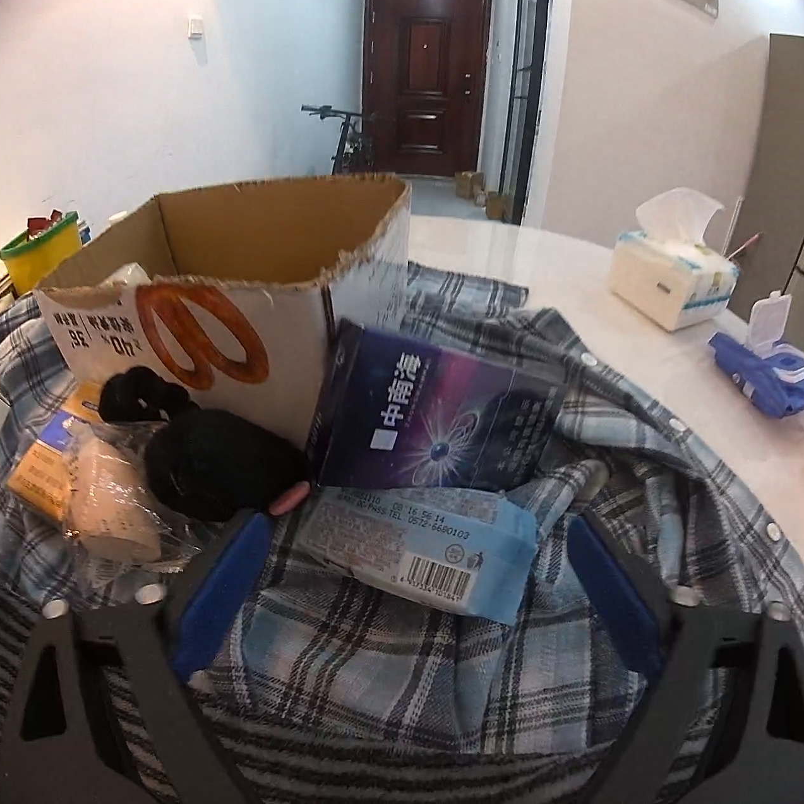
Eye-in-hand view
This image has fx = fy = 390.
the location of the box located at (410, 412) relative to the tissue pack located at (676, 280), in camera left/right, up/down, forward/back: 0.230 m to the left, 0.110 m down and 0.149 m back
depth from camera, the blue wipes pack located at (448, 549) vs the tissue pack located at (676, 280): closer
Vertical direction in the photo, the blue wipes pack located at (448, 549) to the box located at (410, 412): up.
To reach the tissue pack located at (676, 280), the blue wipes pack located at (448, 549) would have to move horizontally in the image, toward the right.
